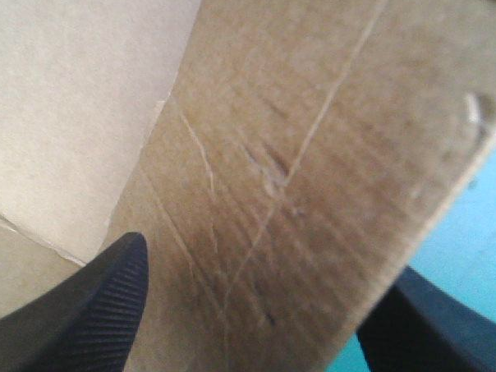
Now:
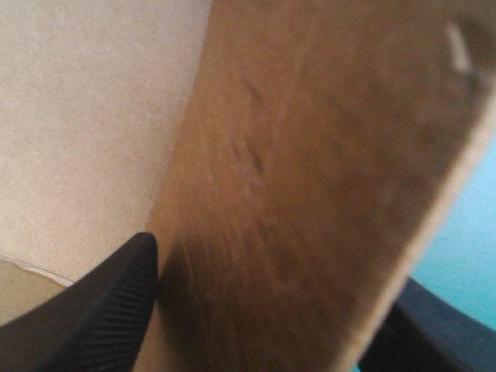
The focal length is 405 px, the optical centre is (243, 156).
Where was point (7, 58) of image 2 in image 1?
[23, 41]
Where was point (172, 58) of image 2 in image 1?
[162, 49]
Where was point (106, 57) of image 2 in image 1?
[106, 44]
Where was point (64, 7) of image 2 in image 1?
[73, 0]
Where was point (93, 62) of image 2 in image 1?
[94, 48]
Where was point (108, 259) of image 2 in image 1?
on the gripper
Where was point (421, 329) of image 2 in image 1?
on the gripper
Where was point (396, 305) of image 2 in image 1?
on the gripper
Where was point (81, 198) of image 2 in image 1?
[76, 169]
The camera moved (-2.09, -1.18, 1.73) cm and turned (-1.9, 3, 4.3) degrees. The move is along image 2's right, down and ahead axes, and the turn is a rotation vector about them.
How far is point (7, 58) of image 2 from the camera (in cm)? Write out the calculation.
Match in image 1: (23, 41)
Lens distortion: small
With the camera's turn undone = (23, 41) rotated by (1.9, -3, -4.3) degrees = (-17, 41)
Disparity in x = -17 - 7 = -24 px
Pixels from centre = -17 - 243 = -260 px
Depth = (focal length * move right - pixels from centre * move ahead) / disparity = (405 * (-2.09) - (-260) * 1.73) / (-24) = (-846.45 - (-449.8)) / (-24) = -396.65 / (-24) = 16.5 cm
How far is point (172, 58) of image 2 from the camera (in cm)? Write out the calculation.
Match in image 1: (162, 49)
Lens distortion: small
With the camera's turn undone = (162, 49) rotated by (1.9, -3, -4.3) degrees = (130, 40)
Disparity in x = 130 - 172 = -42 px
Pixels from centre = 130 - 243 = -113 px
Depth = (focal length * move right - pixels from centre * move ahead) / disparity = (405 * (-2.09) - (-113) * 1.73) / (-42) = (-846.45 - (-195.49)) / (-42) = -650.96 / (-42) = 15.5 cm
